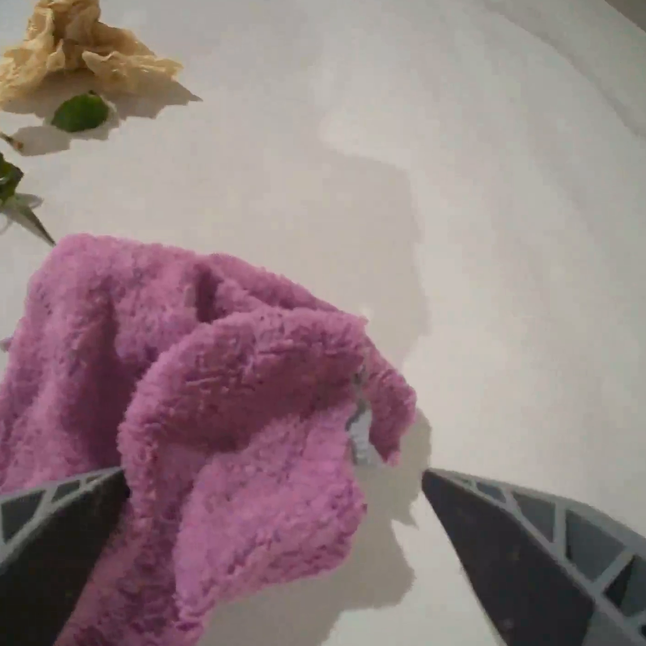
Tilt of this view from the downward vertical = 33°
